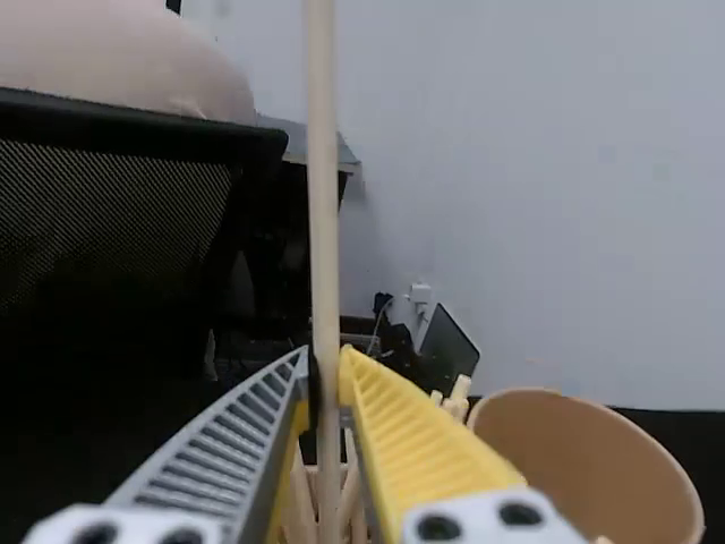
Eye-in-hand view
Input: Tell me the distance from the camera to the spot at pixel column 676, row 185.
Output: About 0.91 metres
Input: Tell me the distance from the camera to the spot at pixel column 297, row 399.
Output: About 0.11 metres
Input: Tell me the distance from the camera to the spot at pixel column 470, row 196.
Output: About 1.54 metres
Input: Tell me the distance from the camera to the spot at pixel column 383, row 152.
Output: About 1.92 metres
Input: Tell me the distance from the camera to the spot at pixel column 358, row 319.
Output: About 2.15 metres
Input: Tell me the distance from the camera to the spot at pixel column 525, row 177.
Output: About 1.30 metres
